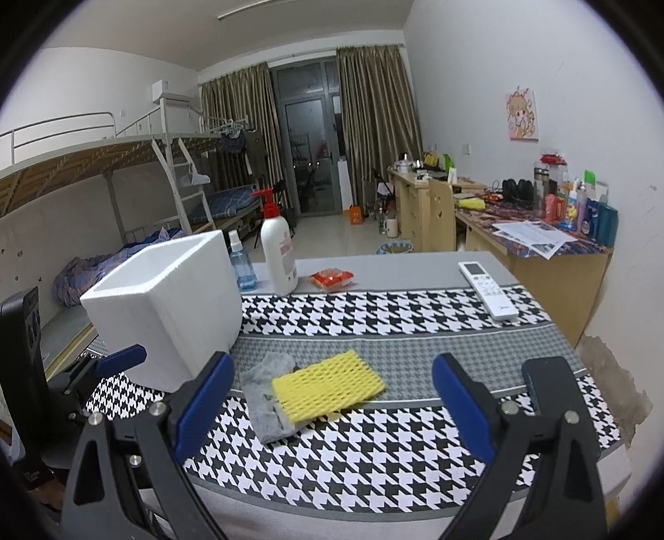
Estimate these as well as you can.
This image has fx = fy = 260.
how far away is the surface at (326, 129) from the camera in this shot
Depth: 3.53m.
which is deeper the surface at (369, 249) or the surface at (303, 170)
It would be the surface at (303, 170).
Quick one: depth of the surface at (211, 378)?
0.09m.
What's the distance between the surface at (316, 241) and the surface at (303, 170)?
Just about 1.53m.
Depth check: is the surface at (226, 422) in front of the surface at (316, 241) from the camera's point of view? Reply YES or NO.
YES
